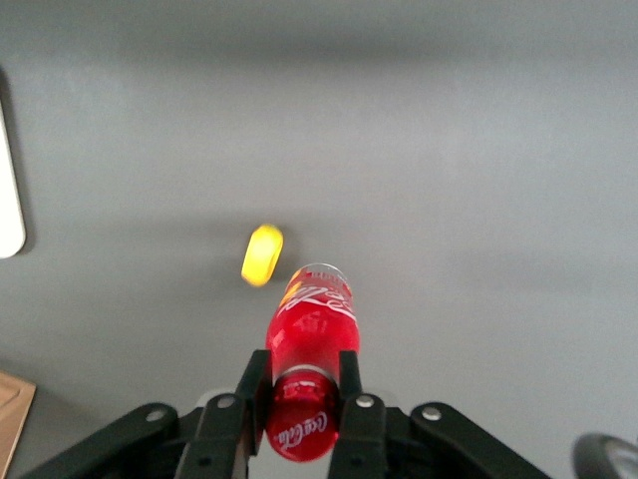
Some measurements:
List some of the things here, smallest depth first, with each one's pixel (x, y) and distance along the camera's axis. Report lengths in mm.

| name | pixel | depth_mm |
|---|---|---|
| yellow plastic object | [265, 245] | 497 |
| white plastic object | [12, 228] | 529 |

